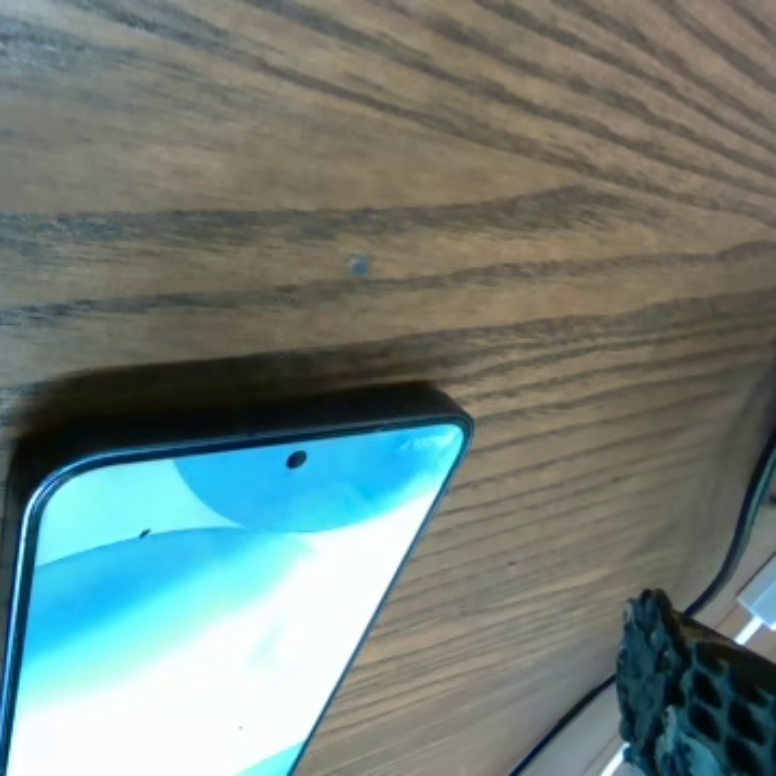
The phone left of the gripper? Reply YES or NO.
YES
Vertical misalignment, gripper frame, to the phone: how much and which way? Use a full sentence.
The gripper's vertical error to the phone, expressed in its own frame, is 9 mm up.
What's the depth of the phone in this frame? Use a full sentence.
The phone has a depth from the camera of 102 mm.
